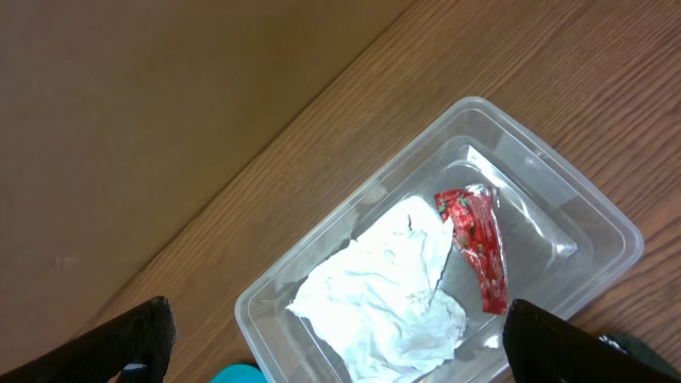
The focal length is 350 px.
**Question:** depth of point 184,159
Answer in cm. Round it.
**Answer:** 41cm

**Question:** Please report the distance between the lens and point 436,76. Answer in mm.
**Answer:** 439mm

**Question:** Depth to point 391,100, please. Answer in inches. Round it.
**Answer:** 18in

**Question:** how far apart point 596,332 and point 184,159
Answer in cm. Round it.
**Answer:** 47cm

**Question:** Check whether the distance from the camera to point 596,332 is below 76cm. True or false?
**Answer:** true

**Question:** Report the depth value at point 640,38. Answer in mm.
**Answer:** 374mm

